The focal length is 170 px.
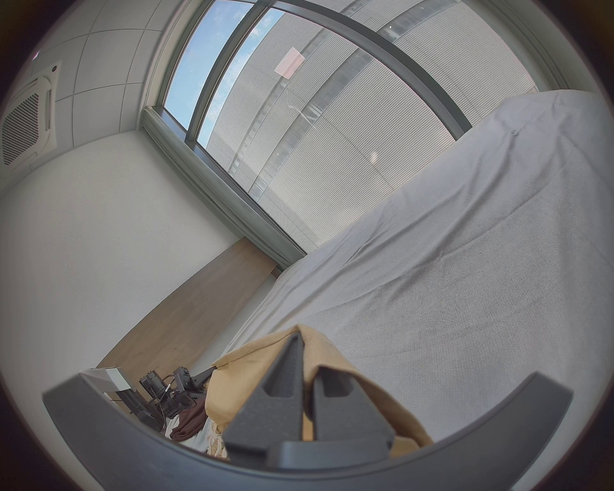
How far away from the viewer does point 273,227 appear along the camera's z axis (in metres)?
1.301

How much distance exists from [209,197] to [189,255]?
1.786ft

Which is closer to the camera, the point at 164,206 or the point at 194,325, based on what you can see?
the point at 194,325

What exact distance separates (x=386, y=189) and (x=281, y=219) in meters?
0.844

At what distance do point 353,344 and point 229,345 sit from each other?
0.878m

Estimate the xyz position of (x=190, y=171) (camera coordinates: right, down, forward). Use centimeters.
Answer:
(-102.6, -66.7, 121.3)

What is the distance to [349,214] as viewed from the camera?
3.664 feet

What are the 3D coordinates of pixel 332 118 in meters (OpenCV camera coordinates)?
(0.162, -0.783, 0.855)

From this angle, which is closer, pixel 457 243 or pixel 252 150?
pixel 457 243

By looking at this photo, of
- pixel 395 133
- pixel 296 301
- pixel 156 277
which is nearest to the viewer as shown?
pixel 296 301

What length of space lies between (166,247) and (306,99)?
140.5 cm

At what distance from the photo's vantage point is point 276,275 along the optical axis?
1457 millimetres

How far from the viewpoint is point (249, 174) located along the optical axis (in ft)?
4.227

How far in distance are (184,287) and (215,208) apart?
769 millimetres

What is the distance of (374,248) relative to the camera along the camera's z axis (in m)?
0.474

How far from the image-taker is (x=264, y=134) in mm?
1066

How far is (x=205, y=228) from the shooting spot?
1.300 m

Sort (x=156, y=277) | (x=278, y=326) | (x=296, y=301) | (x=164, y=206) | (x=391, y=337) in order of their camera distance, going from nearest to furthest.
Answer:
(x=391, y=337) → (x=278, y=326) → (x=296, y=301) → (x=156, y=277) → (x=164, y=206)

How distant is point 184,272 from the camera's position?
1003 mm

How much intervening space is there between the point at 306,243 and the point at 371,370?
1.214 metres

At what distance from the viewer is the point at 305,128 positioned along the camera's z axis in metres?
0.948

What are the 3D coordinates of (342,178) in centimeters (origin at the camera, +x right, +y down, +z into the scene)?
(23.9, -44.3, 102.2)

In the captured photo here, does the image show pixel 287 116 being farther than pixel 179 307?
Yes
